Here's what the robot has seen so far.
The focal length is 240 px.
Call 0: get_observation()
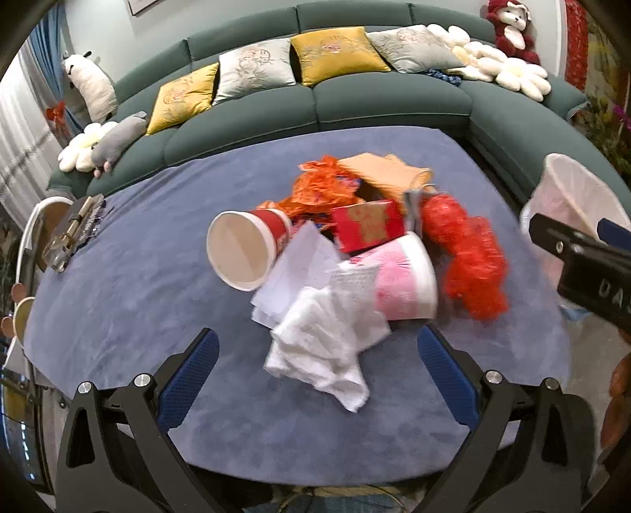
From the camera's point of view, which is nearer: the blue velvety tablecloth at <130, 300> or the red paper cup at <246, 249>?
The red paper cup is nearer.
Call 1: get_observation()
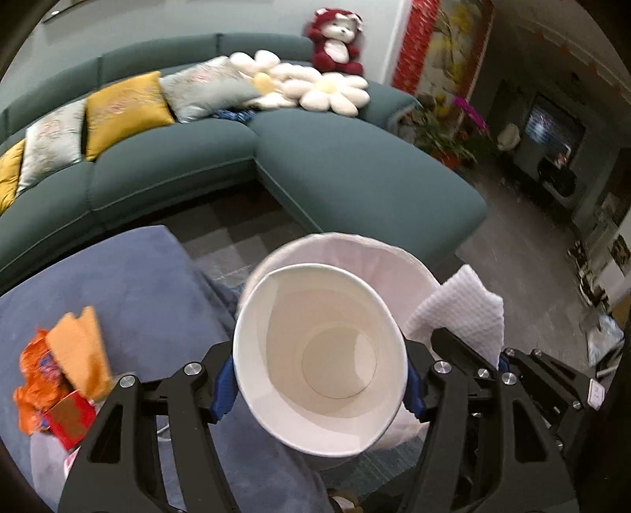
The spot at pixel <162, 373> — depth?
I'd say 22.6 centimetres.
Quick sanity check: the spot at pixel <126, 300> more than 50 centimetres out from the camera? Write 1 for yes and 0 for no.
0
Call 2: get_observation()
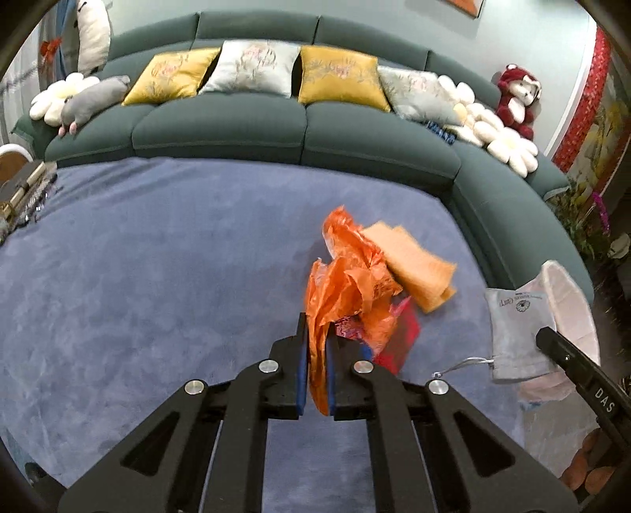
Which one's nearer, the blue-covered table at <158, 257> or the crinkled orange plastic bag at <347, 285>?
The crinkled orange plastic bag is closer to the camera.
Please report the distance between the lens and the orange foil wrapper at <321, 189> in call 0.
It's about 29.2 centimetres away.
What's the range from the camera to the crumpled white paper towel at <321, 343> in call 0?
Looks like 19.2 centimetres.
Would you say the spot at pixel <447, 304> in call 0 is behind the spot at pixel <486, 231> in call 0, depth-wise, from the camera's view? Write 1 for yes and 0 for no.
1
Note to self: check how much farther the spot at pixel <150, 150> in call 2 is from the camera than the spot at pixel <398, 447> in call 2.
66.6 centimetres, approximately.
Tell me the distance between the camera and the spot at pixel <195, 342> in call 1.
26.5 centimetres from the camera.
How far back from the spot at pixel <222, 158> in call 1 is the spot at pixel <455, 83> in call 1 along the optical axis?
90.3 centimetres behind.
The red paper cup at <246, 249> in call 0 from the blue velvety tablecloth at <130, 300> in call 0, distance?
Looks like 25.7 centimetres.
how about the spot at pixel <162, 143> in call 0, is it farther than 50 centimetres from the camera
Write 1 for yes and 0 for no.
1
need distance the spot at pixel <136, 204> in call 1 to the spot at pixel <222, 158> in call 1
It's about 36.8 centimetres.
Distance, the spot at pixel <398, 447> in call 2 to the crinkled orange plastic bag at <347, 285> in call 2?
It comes to 7.5 centimetres.
